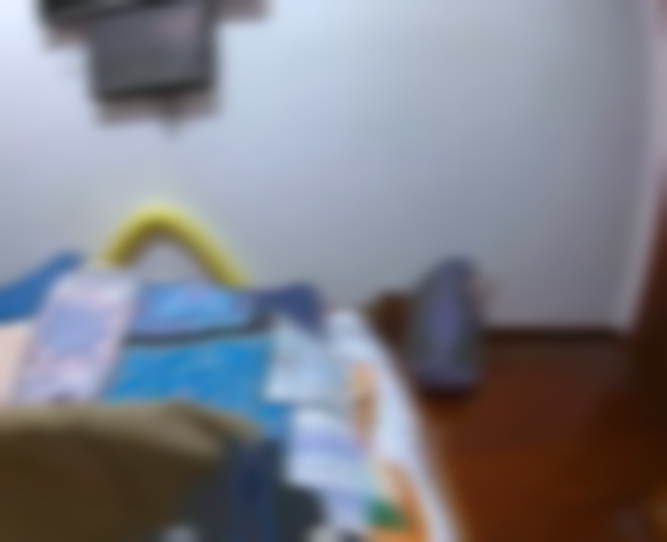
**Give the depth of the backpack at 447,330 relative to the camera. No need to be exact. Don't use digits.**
one hundred thirty-nine centimetres

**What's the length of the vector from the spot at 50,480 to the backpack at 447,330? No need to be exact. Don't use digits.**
one hundred thirty-six centimetres

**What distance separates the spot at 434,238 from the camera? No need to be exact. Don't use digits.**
one hundred fifty-six centimetres

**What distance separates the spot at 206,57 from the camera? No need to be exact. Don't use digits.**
one hundred seventeen centimetres

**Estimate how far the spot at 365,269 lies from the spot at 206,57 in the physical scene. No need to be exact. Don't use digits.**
eighty-nine centimetres

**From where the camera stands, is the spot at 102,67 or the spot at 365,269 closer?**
the spot at 102,67

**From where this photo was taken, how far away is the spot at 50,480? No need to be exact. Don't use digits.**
eleven centimetres

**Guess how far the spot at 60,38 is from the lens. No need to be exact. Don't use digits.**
one hundred eleven centimetres

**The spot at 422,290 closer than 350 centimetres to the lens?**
yes

